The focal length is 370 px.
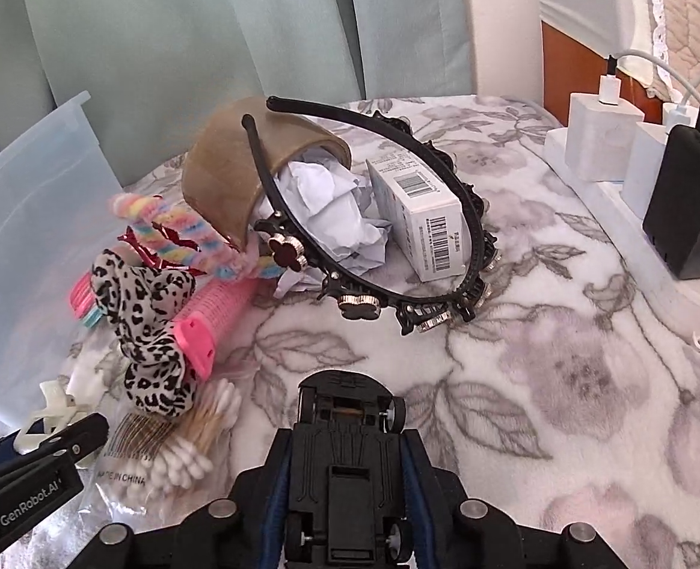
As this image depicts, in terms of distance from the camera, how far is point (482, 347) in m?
0.157

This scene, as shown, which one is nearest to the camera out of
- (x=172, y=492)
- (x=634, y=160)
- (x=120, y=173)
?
(x=172, y=492)

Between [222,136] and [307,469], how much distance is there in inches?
6.21

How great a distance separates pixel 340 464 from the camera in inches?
3.58

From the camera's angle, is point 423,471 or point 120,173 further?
point 120,173

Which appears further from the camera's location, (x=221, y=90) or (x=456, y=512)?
(x=221, y=90)

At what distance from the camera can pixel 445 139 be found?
31.1 centimetres

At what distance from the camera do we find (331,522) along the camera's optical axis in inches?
3.04

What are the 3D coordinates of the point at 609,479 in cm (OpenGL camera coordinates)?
(10.0, -6.9, -10.0)

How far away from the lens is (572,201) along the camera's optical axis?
216 millimetres

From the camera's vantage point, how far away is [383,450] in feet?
0.313

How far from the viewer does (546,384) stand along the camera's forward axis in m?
0.136

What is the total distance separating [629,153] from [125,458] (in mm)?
310

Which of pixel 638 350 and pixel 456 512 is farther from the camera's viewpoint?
pixel 638 350

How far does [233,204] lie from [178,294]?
5.2 cm

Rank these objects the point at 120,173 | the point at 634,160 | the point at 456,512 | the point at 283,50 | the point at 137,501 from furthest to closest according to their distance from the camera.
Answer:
the point at 120,173 > the point at 283,50 > the point at 634,160 > the point at 137,501 > the point at 456,512

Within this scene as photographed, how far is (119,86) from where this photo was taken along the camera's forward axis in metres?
0.339

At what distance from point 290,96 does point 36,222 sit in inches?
11.81

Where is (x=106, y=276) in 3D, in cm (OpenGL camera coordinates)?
(-10.0, 0.7, -12.9)

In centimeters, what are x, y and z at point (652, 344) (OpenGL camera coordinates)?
(14.6, -2.2, -13.2)

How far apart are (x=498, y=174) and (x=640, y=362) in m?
0.172

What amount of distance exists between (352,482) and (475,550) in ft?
0.126

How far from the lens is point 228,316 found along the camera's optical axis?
178 millimetres
